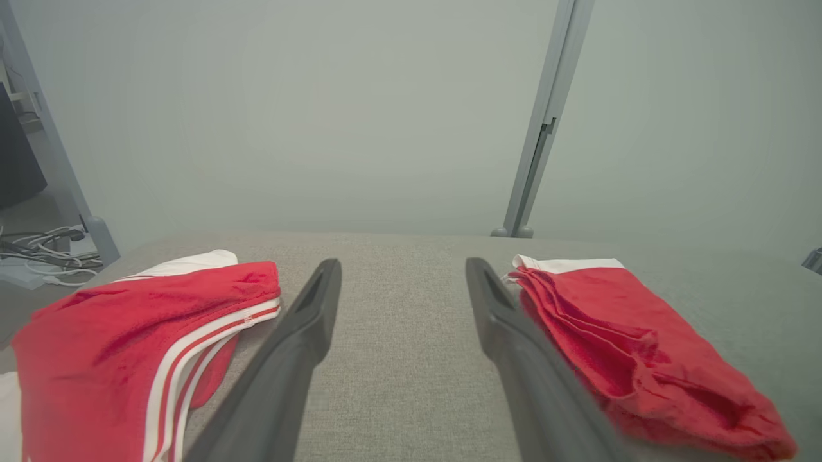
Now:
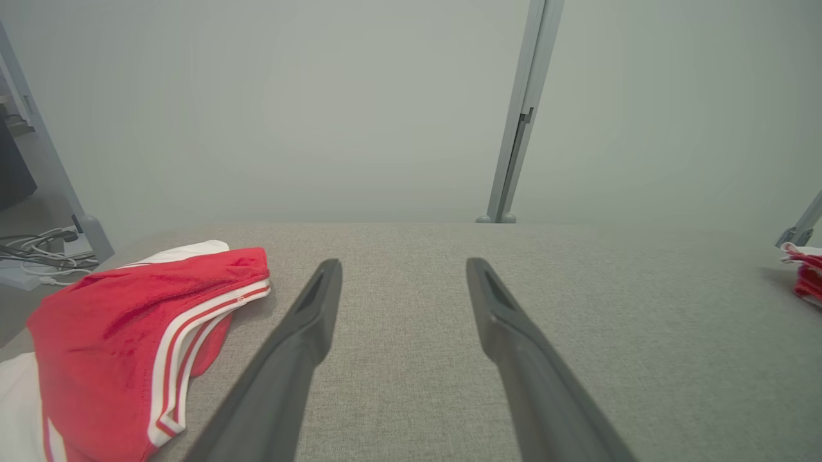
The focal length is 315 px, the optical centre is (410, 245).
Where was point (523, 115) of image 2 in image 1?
[544, 126]
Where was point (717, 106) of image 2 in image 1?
[745, 121]
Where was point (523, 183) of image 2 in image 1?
[541, 196]
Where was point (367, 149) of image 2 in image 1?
[382, 157]
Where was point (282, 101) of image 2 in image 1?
[296, 104]
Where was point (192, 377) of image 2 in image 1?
[192, 409]
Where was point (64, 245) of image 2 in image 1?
[70, 244]
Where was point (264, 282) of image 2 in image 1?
[275, 301]
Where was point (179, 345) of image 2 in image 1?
[179, 373]
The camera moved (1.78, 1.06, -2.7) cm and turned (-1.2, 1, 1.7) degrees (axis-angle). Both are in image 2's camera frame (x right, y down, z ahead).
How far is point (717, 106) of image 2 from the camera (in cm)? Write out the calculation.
In image 1: (745, 121)
Lens distortion: too large to triangulate
Depth by eye ≈ 71.4 cm
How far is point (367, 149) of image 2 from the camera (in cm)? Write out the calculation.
In image 1: (382, 157)
Lens distortion: small
Corrected for the turn = (382, 157) rotated by (1.2, -1, -1.7) degrees = (374, 151)
Shift in x = 374 - 367 = 7 px, too small to triangulate
Depth by eye ≈ 69.7 cm
